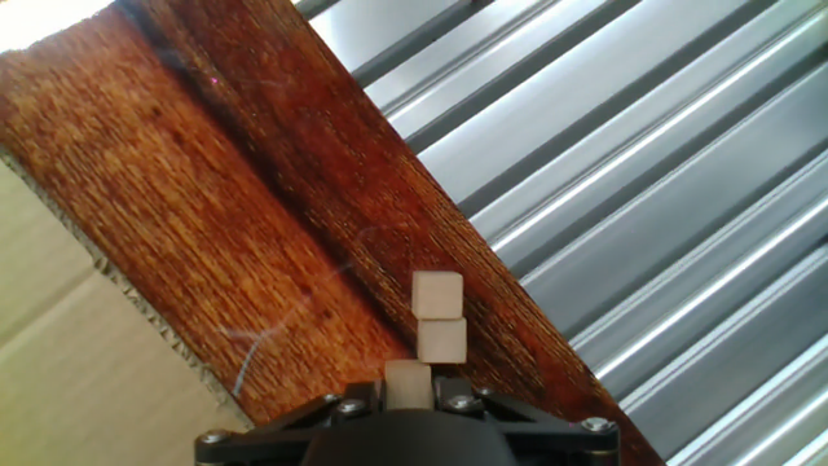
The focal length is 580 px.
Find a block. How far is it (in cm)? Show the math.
Pixel: (437, 285)
Edge pixels: (413, 295), (462, 295)
Size in the image = 462 − 413 = 49 px
Actual size ≈ 2.2 cm
Distance = focal length × actual size / size in the image = 580 × 2.2 / 49 = 26.0 cm
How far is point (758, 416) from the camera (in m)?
0.293
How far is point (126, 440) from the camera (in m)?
0.251
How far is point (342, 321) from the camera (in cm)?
27.0
